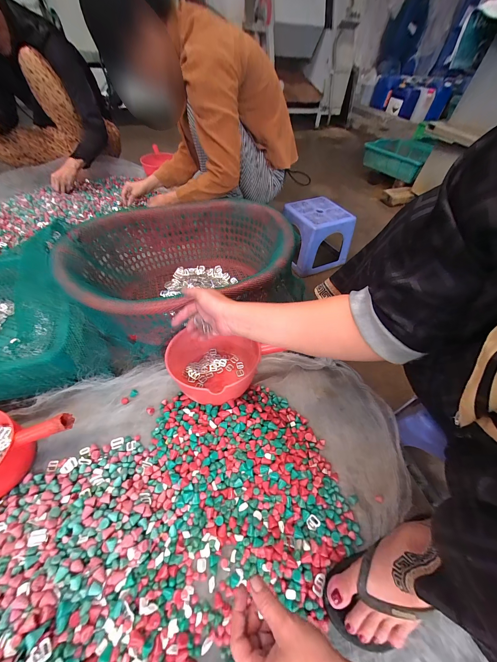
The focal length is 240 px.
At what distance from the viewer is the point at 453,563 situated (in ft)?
0.605

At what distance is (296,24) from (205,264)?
1.586m

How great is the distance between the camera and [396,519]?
0.407 meters

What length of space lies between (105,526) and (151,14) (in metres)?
0.968

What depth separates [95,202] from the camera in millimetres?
994

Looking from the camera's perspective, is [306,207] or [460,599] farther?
[306,207]

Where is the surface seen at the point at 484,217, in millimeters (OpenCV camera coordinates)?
(158, -76, 163)

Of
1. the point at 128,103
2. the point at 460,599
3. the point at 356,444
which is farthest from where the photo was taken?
the point at 128,103

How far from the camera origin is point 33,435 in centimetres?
40.1

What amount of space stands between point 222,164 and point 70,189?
773mm

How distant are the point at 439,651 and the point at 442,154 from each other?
1.809 m

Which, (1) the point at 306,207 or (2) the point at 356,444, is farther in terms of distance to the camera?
(1) the point at 306,207

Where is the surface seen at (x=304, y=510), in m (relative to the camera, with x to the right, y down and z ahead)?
(0.095, 0.306, 0.406)

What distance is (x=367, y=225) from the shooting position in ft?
4.506

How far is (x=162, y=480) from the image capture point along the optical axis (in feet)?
1.400

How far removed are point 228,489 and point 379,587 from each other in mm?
252

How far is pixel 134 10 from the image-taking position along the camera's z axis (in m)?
0.518

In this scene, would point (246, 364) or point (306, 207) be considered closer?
point (246, 364)

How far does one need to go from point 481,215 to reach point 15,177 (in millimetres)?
1673

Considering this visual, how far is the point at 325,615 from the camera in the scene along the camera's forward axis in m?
0.340

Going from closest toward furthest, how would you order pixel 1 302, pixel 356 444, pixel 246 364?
pixel 356 444, pixel 246 364, pixel 1 302

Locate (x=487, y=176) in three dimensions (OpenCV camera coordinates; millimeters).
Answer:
(160, -103, 162)

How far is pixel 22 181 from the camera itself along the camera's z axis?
113.9 cm
